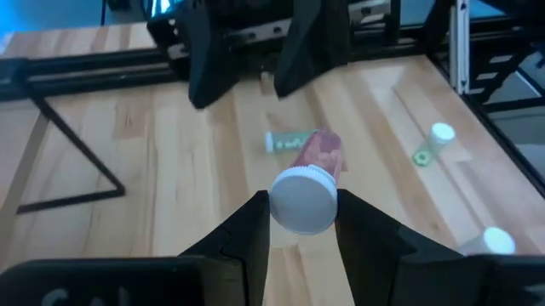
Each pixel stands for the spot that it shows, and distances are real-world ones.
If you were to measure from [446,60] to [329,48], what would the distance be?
42.1cm

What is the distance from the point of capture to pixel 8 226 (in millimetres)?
169

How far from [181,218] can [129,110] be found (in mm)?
199

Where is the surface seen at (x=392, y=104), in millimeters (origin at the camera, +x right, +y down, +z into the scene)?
(185, -82, 435)

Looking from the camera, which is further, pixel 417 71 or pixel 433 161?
pixel 417 71

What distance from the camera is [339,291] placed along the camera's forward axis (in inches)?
10.94

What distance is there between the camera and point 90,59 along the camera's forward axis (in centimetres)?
44.6

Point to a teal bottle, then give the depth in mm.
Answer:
(283,141), 381 mm

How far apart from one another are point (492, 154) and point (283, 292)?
346 millimetres

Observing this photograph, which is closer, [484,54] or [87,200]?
[87,200]

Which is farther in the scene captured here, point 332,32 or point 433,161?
point 433,161

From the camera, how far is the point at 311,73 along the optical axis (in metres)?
0.170

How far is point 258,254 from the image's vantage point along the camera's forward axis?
0.074 m

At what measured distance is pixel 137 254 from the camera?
29.3 centimetres

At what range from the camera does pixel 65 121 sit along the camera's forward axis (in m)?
0.394

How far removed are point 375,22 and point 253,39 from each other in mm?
89

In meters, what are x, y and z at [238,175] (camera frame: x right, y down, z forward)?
(-0.046, 0.025, 0.352)

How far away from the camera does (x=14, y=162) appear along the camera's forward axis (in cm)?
18.5
